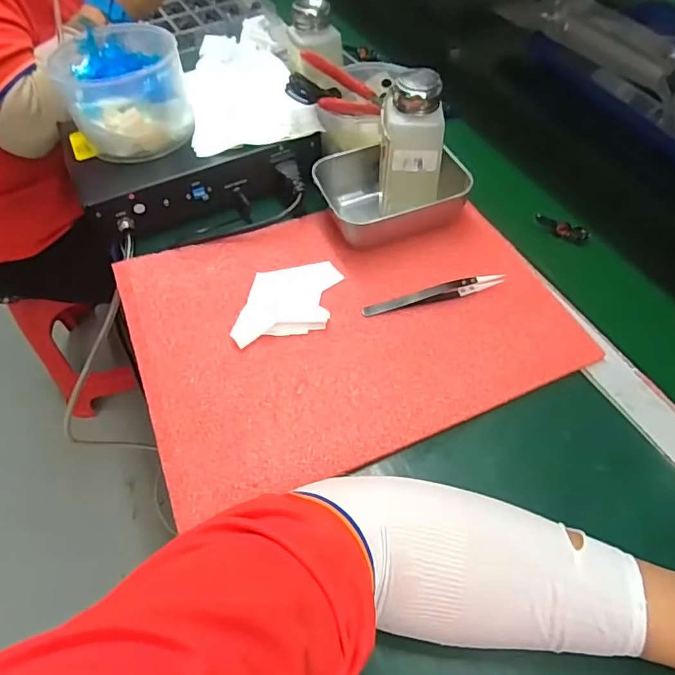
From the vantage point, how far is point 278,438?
37.9cm

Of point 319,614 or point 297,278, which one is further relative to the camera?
point 297,278

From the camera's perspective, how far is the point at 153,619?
0.169 m

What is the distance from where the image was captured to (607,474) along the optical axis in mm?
359

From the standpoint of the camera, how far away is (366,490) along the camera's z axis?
29.7 centimetres

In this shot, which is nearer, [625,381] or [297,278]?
[625,381]

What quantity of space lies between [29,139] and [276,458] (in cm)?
51.9

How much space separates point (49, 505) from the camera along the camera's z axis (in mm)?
1133

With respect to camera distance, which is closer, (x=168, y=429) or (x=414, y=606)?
(x=414, y=606)

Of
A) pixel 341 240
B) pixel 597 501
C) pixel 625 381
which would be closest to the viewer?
pixel 597 501

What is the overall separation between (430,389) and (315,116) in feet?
0.991

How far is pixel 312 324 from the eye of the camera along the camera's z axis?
1.417ft

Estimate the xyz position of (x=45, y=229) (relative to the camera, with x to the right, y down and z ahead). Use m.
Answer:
(-0.429, -0.159, 0.758)

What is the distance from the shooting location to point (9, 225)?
74.7 centimetres

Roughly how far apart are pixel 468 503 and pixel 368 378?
136 millimetres

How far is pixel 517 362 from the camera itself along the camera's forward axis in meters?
0.407

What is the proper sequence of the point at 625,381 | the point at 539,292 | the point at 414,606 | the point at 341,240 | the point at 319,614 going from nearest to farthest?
the point at 319,614 < the point at 414,606 < the point at 625,381 < the point at 539,292 < the point at 341,240

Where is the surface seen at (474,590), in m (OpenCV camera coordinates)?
(0.073, 0.135, 0.270)

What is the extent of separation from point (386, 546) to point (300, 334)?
20.4 centimetres

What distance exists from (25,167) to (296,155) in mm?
410

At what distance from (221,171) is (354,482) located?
34.4cm

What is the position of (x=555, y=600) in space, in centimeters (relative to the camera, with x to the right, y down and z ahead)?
(11.5, 13.9, 26.8)

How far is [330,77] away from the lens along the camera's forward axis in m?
0.539
